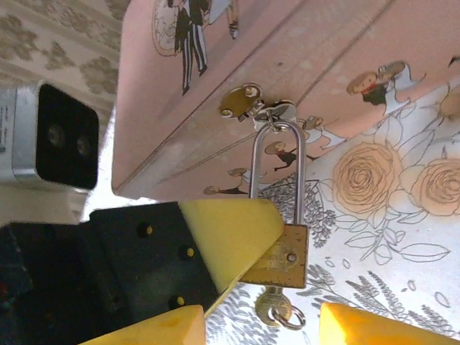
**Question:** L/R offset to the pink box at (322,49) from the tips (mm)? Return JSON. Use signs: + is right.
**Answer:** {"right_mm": 23}

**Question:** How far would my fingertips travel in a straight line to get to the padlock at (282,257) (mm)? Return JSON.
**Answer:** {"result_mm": 39}

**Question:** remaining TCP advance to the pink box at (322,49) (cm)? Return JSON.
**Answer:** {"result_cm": 6.4}

